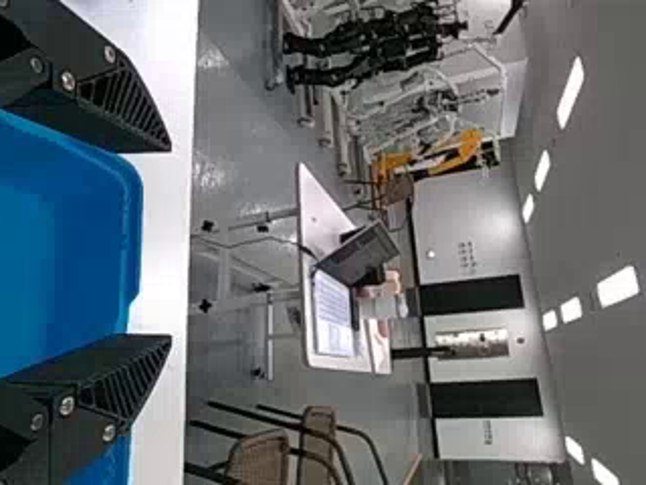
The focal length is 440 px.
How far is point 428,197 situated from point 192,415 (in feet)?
23.809

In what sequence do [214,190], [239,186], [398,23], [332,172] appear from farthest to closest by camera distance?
[332,172] → [398,23] → [239,186] → [214,190]

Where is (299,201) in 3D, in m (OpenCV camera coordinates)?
(-0.068, -0.120, 1.267)

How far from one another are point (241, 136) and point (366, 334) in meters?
1.471

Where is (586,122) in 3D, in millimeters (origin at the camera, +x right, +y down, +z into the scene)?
(2970, -1360, 4930)

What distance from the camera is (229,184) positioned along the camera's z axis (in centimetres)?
237.4

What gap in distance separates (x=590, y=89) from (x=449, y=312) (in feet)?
15.783

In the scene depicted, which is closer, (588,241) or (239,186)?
(239,186)

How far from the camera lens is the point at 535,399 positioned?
8.115 meters

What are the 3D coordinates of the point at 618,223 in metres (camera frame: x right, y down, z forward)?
(3.002, -0.196, 4.444)

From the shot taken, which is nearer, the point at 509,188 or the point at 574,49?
the point at 574,49

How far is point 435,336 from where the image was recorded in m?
8.529

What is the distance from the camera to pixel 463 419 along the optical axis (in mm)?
8407

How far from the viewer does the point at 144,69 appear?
55.1cm

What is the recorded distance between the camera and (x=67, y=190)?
384 mm

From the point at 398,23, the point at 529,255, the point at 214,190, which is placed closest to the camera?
the point at 214,190

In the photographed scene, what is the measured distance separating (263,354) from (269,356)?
0.072m

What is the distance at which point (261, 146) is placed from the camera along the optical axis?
284.5cm

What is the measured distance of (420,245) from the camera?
333.19 inches

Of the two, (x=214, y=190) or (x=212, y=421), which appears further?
(x=214, y=190)

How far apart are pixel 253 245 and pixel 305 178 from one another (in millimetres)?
1253

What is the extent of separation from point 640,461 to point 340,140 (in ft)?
14.984

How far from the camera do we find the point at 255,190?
267.6 centimetres
